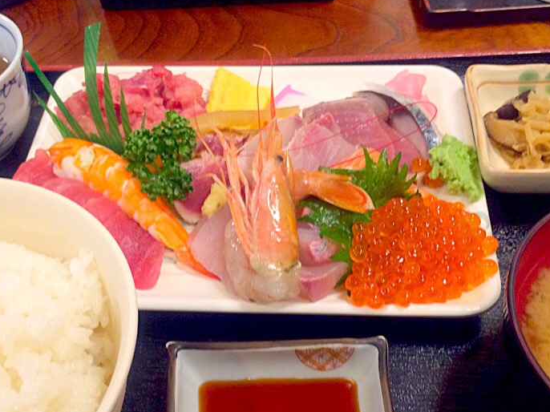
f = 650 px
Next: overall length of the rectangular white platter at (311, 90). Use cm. 28.3
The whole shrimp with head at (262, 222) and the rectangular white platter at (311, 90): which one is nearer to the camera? whole shrimp with head
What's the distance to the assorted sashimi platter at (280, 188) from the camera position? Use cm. 36.1
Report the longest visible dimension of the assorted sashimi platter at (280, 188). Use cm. 26.3
